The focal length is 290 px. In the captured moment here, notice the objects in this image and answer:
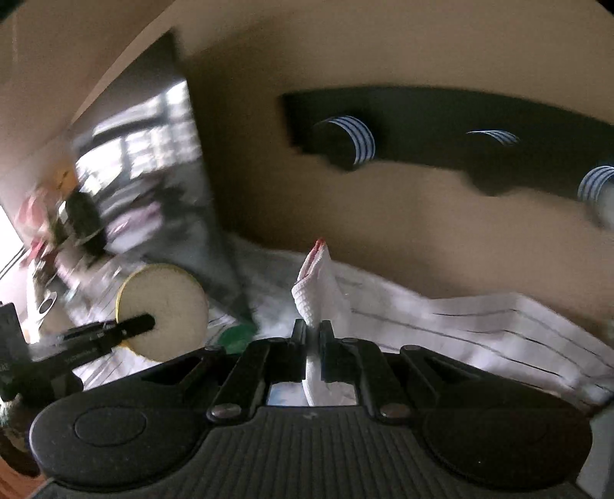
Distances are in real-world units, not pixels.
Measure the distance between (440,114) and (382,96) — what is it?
0.188 ft

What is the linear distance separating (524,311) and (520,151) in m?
0.205

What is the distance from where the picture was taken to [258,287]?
21.28 inches

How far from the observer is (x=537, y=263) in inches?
9.59

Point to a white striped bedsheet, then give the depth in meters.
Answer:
[479, 326], 0.322 meters

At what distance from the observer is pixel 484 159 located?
0.708ft

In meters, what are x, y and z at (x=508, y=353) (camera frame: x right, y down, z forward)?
(0.279, 0.134, 0.324)

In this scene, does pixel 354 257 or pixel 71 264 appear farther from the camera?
pixel 71 264

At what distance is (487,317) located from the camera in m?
0.308

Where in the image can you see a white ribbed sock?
(312, 283)

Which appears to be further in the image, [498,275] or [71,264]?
[71,264]

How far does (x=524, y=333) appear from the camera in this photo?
29.7cm

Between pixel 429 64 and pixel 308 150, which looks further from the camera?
pixel 308 150

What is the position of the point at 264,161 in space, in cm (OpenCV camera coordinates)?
(-7.0, -14.1, 38.7)

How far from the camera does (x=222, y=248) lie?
0.346m

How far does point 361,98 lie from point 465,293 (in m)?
0.268

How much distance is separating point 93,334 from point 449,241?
0.424 meters

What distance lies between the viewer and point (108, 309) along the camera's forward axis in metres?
0.631

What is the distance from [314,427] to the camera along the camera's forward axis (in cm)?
5.0

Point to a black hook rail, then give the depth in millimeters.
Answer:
(441,130), 223 millimeters
